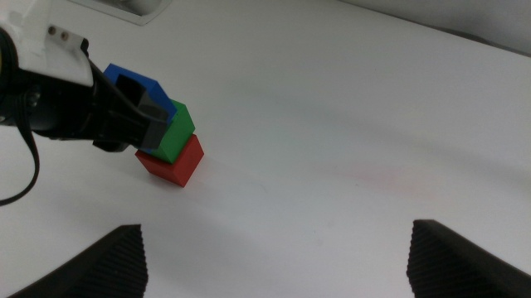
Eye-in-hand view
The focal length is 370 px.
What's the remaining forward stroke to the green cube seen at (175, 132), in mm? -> 280 millimeters forward.
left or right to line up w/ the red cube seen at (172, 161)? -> Left for the red cube seen at (172, 161).
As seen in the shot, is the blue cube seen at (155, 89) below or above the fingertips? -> In the shot, the blue cube seen at (155, 89) is above the fingertips.
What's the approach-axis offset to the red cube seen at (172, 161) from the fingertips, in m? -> Roughly 0.288 meters ahead of the tips.
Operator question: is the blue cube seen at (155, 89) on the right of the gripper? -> no
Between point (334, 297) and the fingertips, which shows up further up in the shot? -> The fingertips are further up in the shot.
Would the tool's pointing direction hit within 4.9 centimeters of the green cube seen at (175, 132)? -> no
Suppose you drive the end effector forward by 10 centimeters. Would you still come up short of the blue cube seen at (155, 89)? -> yes
